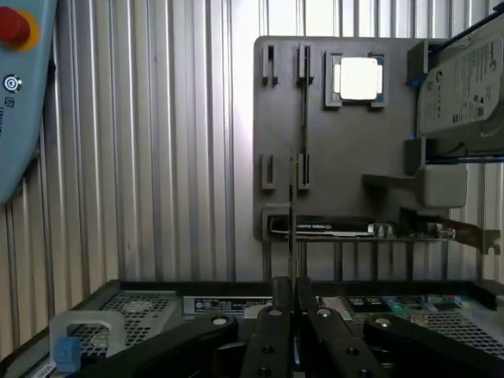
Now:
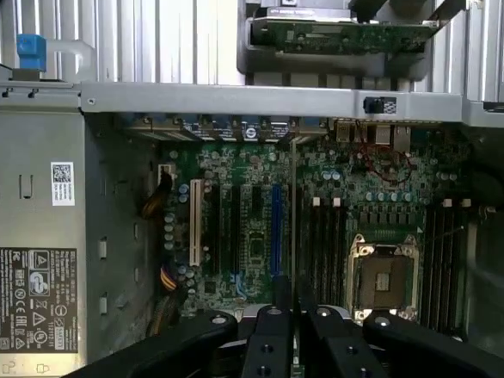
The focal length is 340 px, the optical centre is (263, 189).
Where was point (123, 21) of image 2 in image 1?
[142, 193]
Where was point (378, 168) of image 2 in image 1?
hidden
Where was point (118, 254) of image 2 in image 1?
out of view
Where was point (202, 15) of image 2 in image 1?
[219, 186]
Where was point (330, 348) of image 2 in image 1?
on the gripper
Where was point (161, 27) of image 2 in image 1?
[179, 198]
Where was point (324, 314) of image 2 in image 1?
on the gripper
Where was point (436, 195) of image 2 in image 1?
hidden
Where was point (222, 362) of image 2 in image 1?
on the gripper
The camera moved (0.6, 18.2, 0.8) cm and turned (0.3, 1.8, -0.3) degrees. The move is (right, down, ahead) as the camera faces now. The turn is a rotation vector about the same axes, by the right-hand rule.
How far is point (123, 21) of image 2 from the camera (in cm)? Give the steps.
In image 1: (142, 193)
Lens distortion: small
With the camera's turn undone = (142, 193) rotated by (-0.3, -1.8, 0.3) degrees = (130, 194)
Parallax in y = 194 − 21 = 173 px
Pixels from centre = 194 − 189 = 5 px
Depth = (focal length × move down − pixels from centre × move ahead) / parallax = (340 × 18.2 − 5 × 0.8) / 173 = (6188 − 4) / 173 = 6184 / 173 = 35.7 cm
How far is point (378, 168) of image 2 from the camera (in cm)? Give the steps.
In image 1: hidden, so can't triangulate
Depth by eye ≈ 35.3 cm
